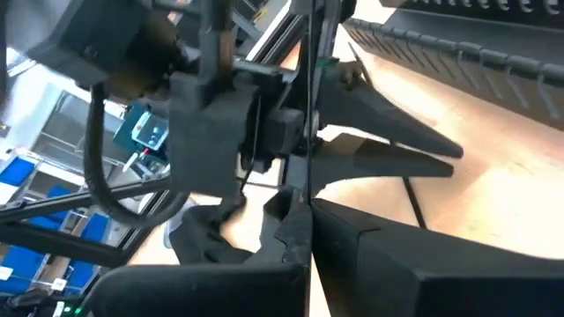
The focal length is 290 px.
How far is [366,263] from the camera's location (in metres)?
0.058

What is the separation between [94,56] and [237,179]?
9.5cm

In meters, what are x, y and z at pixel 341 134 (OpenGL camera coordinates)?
(0.038, 0.017, -0.187)

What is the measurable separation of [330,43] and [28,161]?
4.638 meters

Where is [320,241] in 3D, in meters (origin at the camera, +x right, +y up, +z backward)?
(0.011, -0.024, -0.085)

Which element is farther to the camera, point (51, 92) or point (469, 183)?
point (51, 92)

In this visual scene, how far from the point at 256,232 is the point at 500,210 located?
0.203 metres

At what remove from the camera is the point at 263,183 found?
0.316 metres

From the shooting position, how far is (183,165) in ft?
0.410

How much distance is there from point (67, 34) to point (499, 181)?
0.219 metres

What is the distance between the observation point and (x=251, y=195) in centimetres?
32.7

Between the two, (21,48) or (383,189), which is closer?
(21,48)

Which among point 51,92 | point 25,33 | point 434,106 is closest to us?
point 25,33

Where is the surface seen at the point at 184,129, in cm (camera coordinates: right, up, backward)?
(-4.0, 1.3, -11.8)

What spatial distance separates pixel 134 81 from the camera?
0.164m

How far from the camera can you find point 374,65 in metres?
0.266

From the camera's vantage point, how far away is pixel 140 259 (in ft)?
1.716

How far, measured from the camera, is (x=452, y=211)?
0.155 metres

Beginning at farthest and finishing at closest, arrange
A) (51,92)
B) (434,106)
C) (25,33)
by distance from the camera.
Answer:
(51,92), (434,106), (25,33)

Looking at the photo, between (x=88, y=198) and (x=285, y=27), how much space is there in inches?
17.08

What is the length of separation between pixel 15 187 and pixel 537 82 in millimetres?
4427

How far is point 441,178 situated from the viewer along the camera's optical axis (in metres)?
0.168
